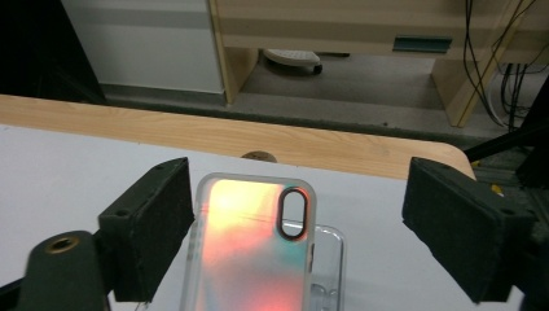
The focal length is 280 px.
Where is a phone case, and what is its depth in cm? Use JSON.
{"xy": [249, 257], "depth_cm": 16.2}
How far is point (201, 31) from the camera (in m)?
1.306
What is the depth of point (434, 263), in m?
0.222
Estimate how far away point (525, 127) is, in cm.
88.2
